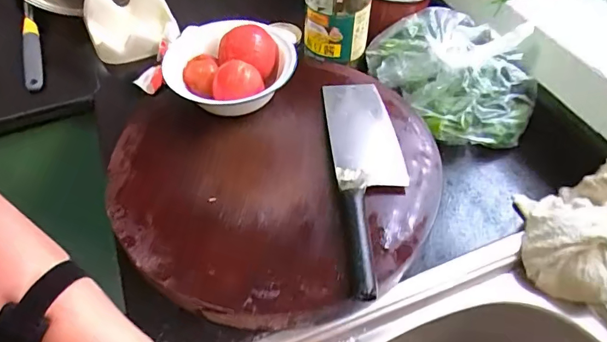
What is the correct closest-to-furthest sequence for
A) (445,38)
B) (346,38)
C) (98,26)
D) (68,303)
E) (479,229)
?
(68,303)
(479,229)
(445,38)
(346,38)
(98,26)

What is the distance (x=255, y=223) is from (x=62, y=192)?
0.399 metres

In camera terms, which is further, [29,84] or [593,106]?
[29,84]

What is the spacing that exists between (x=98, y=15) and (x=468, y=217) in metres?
0.608

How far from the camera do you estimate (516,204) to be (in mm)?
494

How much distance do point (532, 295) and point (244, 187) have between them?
0.315 m

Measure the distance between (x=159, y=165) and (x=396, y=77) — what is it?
1.077ft

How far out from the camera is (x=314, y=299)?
38.8 cm

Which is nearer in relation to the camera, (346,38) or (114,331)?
(114,331)

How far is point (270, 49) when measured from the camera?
534mm

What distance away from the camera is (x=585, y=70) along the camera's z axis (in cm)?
50.3

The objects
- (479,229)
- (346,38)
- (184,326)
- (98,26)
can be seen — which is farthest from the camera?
(98,26)

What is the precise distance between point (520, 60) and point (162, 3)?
0.534 m

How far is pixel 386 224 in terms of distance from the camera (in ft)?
1.435

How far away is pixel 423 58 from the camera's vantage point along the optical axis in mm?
558

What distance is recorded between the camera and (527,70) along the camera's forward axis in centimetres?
53.9

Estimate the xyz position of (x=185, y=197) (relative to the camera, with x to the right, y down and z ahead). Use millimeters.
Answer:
(-123, 27, 452)

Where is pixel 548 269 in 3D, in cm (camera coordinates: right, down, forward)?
(24.0, 9.7, 43.2)

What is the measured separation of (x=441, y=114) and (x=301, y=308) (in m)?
0.315

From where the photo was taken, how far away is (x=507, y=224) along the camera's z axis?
1.568 feet

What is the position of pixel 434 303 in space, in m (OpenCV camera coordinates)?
(0.132, 0.133, 0.439)

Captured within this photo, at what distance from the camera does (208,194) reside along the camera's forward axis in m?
0.452

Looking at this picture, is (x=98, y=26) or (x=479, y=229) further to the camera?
(x=98, y=26)
